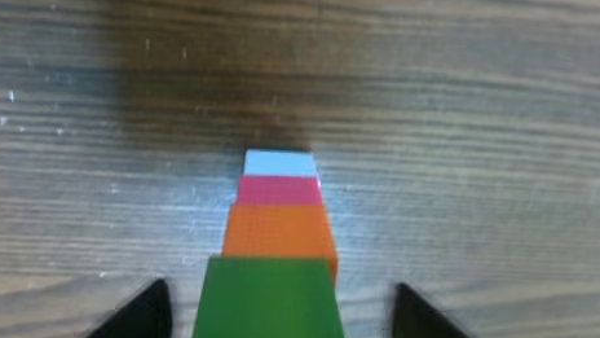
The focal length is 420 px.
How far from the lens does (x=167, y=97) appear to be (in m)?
0.153

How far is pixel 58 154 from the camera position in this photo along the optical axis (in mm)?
157

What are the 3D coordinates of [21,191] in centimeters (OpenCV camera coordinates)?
(-11.0, 0.9, 16.1)

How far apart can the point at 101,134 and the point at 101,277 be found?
0.066 metres

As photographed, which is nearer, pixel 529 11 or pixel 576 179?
pixel 529 11

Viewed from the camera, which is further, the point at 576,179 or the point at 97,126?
the point at 576,179

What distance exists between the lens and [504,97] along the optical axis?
164 millimetres

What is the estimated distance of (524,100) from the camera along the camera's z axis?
0.165m

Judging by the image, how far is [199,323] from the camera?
0.072 meters

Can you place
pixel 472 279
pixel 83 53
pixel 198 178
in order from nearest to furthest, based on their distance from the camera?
pixel 83 53 < pixel 198 178 < pixel 472 279

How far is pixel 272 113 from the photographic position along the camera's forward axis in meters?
0.158

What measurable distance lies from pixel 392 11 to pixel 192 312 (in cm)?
15.0

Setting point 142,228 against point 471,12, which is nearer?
point 471,12

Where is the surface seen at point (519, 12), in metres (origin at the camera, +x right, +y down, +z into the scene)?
(0.077, -0.055, 0.152)

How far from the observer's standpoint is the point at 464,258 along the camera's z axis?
7.47 inches

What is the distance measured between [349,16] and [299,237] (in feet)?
0.281

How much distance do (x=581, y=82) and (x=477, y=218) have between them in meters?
0.064

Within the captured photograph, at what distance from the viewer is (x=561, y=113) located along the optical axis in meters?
0.168

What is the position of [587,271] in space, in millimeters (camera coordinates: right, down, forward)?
(131, 47, 198)

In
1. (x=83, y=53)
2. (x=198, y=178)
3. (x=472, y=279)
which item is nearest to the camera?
(x=83, y=53)

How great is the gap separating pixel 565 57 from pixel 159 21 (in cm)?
14.7

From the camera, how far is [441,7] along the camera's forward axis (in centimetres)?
15.0

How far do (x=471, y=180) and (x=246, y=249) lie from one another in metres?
0.116
